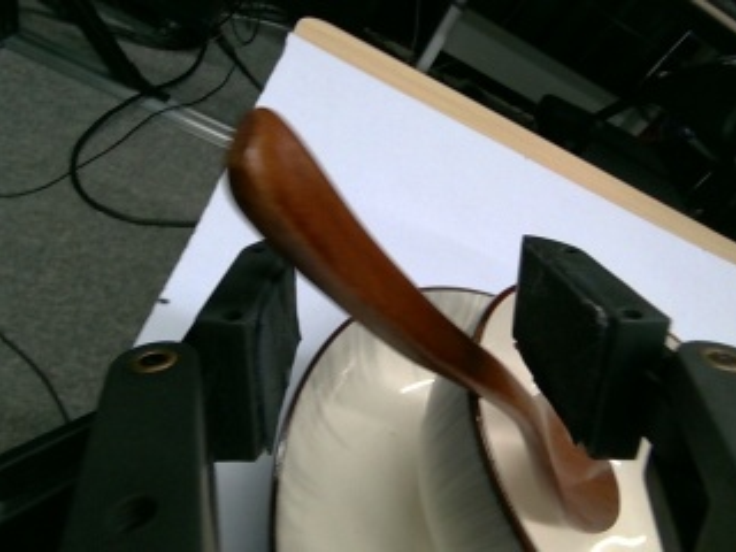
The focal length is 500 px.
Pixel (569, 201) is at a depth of 379 millimetres.
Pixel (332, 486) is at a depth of 152 millimetres.
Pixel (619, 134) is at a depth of 1292 millimetres.
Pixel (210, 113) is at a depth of 1328 millimetres.
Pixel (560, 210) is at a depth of 359 millimetres.
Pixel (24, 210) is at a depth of 915 millimetres.
